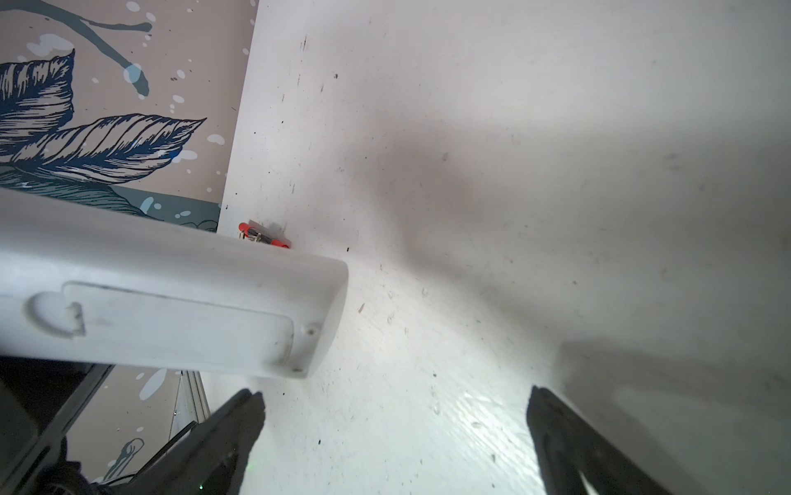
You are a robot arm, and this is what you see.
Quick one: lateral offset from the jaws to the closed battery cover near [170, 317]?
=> left by 6.3 centimeters
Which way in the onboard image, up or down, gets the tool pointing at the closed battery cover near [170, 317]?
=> up
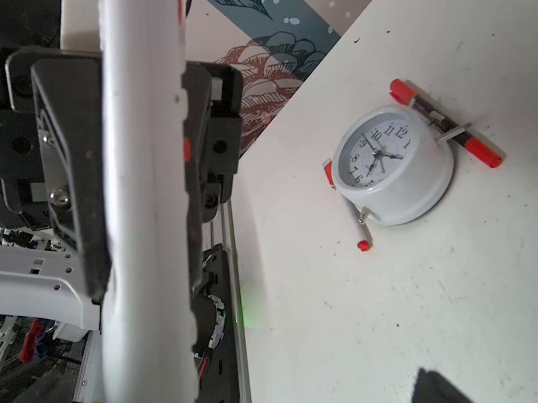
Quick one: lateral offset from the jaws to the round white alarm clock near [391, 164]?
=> right by 11.7 centimeters
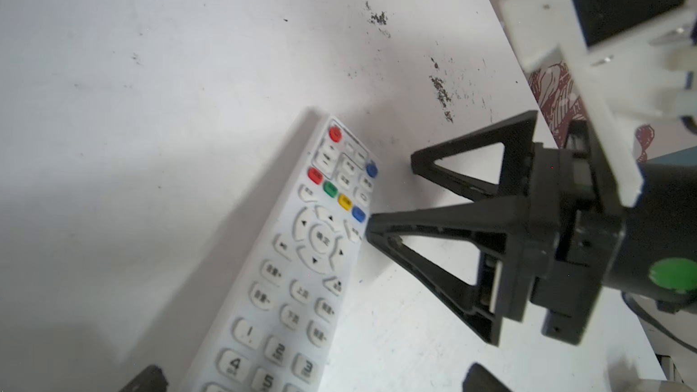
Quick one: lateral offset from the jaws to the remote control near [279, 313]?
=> left by 1.2 centimeters
